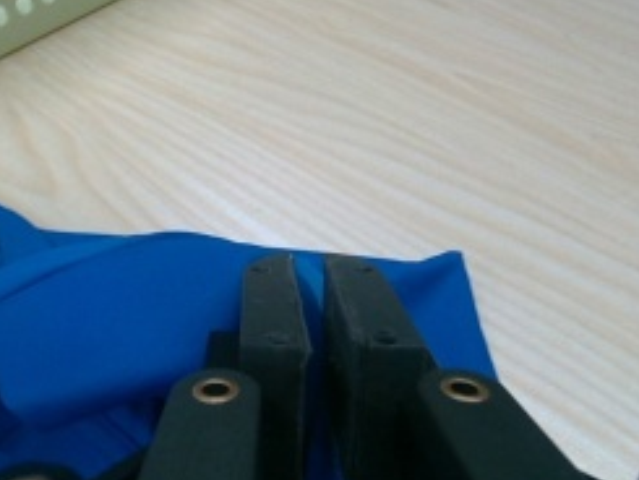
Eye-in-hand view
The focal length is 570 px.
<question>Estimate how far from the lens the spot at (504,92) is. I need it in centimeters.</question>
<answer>Close to 29.9 centimeters.</answer>
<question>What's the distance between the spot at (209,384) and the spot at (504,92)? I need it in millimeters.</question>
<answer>268 millimeters</answer>
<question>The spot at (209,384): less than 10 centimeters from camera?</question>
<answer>yes</answer>
